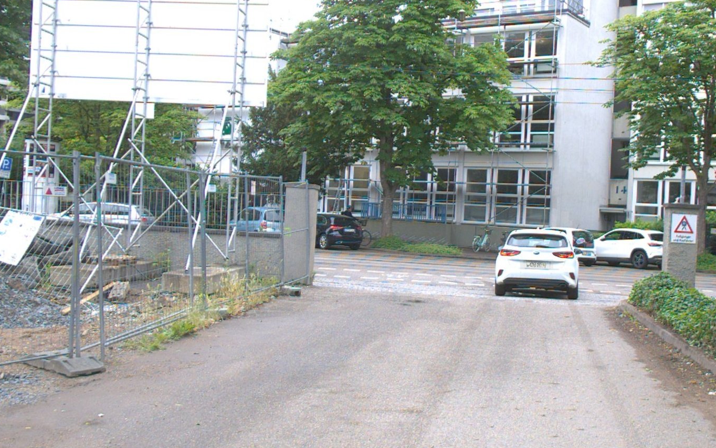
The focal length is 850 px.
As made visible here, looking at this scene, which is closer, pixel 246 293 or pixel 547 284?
pixel 246 293

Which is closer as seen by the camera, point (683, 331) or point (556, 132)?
point (683, 331)

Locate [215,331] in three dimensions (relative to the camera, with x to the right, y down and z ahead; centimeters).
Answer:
(-177, 128, 1062)

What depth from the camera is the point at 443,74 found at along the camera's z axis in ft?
132

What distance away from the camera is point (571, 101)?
144 feet

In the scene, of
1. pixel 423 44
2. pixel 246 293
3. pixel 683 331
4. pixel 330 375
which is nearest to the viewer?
pixel 330 375

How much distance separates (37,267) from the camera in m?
14.7

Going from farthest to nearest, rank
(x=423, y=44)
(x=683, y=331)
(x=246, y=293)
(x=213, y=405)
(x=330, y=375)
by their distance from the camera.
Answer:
(x=423, y=44), (x=246, y=293), (x=683, y=331), (x=330, y=375), (x=213, y=405)

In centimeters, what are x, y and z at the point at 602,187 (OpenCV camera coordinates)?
(1413, -201, 4852)

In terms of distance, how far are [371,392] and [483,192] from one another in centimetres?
3872

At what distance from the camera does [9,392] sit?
7060 mm

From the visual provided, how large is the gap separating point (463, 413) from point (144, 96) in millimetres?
12411

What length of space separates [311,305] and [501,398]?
6827 millimetres

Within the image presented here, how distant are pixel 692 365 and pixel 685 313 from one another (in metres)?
2.81

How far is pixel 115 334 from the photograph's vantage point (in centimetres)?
973

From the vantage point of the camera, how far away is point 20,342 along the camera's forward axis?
9.14 meters

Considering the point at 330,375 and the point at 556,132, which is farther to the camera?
the point at 556,132

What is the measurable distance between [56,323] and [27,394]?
4.13m

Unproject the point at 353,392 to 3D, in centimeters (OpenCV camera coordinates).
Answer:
(-4, 141, 750)

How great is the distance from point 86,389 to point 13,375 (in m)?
0.82

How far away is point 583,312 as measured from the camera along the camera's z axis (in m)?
14.2

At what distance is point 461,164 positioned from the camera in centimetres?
4614

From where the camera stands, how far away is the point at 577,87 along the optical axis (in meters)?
44.6
